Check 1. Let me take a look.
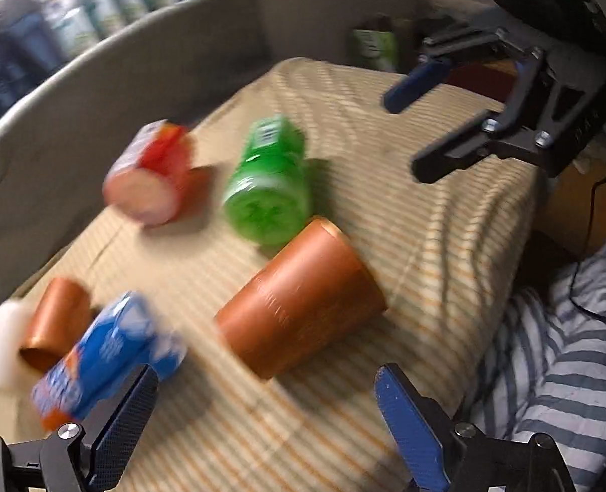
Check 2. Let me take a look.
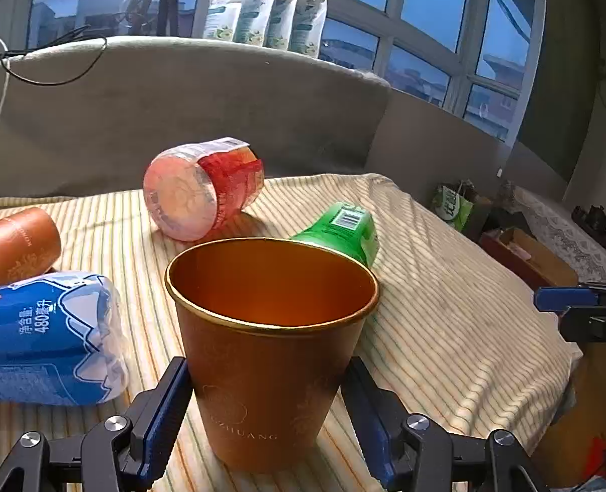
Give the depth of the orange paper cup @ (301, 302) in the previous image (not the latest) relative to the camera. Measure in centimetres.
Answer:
15.5
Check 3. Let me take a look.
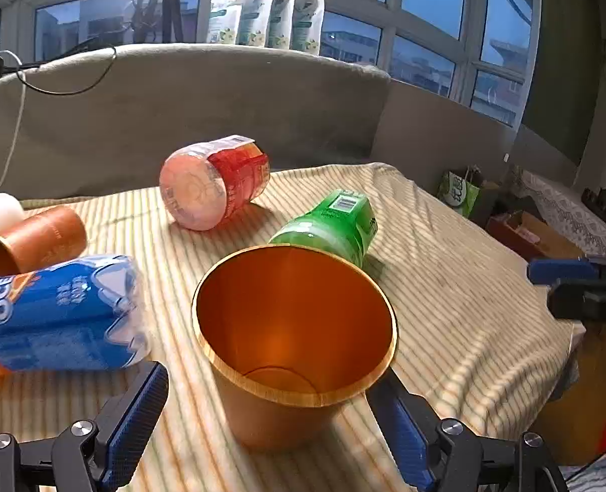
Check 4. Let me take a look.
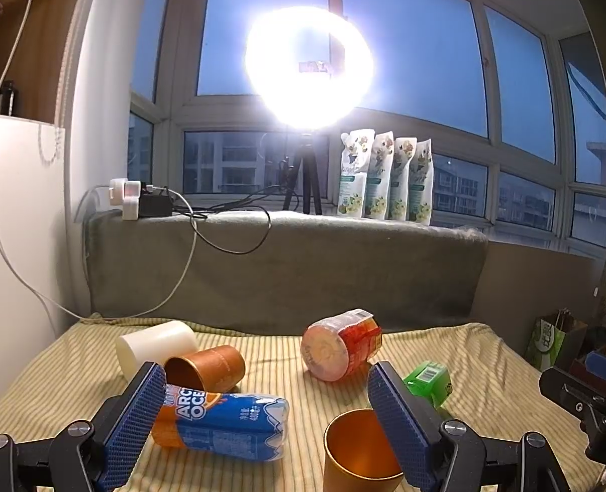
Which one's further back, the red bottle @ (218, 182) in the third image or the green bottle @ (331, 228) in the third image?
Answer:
red bottle
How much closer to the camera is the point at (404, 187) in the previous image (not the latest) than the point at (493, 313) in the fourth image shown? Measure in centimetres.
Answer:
15.8
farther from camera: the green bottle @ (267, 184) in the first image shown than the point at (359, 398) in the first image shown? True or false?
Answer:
True
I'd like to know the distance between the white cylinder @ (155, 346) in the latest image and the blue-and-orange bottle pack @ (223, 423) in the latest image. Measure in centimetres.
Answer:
15.0
